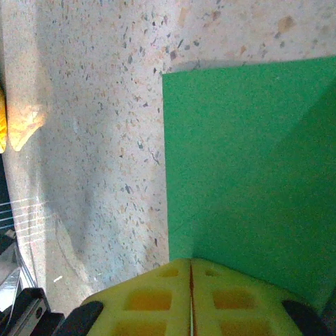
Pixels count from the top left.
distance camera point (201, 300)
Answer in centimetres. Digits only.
6.3
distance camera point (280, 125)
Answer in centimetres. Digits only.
6.2
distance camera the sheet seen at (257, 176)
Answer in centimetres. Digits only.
6.9
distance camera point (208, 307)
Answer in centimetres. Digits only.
6.0
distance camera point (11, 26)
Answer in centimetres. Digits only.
28.8
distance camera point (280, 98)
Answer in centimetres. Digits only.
6.1
